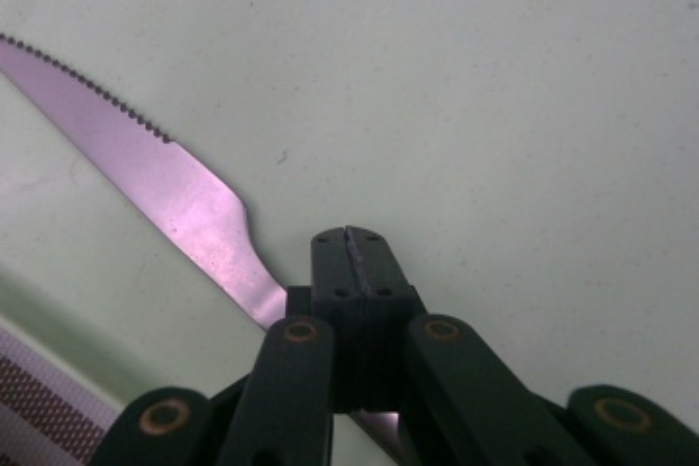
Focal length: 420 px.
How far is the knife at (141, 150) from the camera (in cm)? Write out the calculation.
True size ≈ 2.0 cm
Edge pixels: (111, 181), (162, 130)
Size in the image = √((162 − 111)² + (181 − 130)²) = 72 px
Depth = focal length × true size ÷ size in the image = 420 × 2.0 ÷ 72 = 11.7 cm
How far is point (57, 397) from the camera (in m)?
0.12
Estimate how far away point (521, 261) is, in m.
0.11
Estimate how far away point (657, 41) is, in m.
0.11
